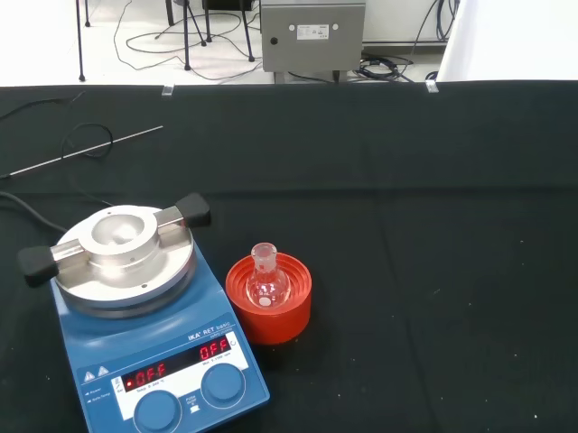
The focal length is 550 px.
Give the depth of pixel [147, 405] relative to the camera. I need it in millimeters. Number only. 489
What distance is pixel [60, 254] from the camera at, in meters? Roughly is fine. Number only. 0.54
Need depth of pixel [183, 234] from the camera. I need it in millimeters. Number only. 594
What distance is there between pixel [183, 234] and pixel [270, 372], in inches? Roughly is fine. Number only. 7
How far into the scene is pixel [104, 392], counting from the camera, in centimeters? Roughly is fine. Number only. 49
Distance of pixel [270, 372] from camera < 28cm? No.
